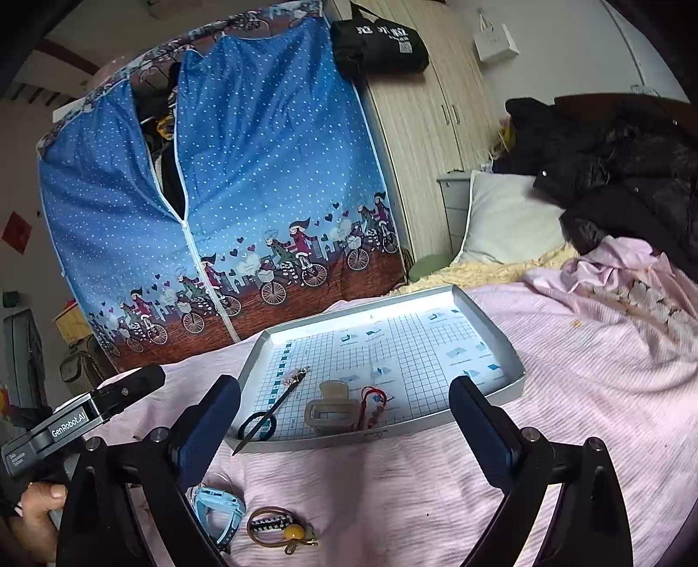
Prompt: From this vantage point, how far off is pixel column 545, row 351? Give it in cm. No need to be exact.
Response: ~25 cm.

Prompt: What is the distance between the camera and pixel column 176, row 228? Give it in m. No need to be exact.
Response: ~0.83 m.

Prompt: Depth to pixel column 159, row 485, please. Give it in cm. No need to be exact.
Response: ~4 cm.

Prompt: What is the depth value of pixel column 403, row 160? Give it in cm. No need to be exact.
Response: ~100 cm.

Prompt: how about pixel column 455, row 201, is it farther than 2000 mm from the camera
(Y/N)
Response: N.

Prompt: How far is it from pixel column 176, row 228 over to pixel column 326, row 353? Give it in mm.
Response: ~808 mm.

